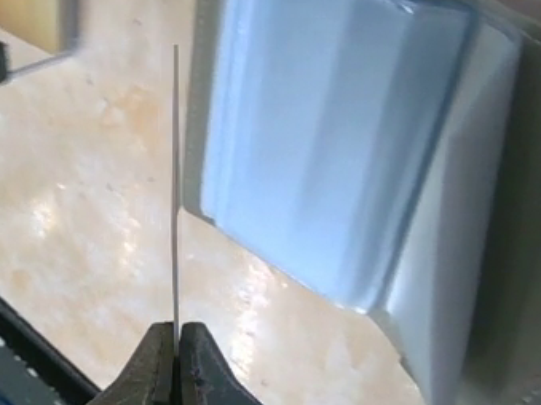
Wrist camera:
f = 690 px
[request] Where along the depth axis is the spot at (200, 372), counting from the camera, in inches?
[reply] ~4.3in
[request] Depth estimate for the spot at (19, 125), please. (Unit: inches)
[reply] ~12.4in
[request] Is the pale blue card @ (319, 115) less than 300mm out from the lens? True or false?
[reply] true
